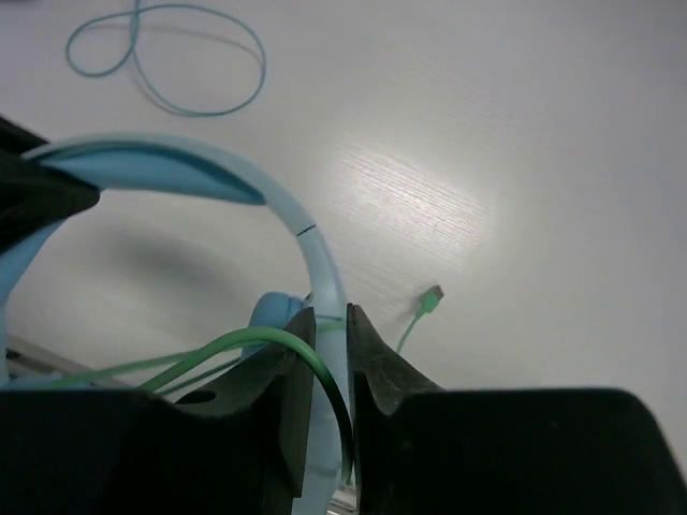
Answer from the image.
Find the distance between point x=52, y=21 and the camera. About 35.1cm
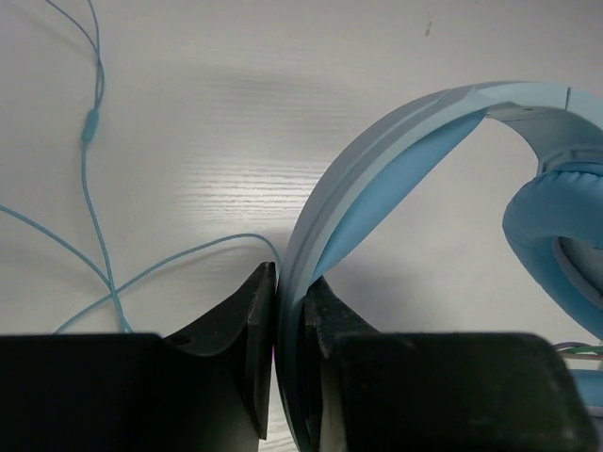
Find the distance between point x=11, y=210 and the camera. About 22.2cm
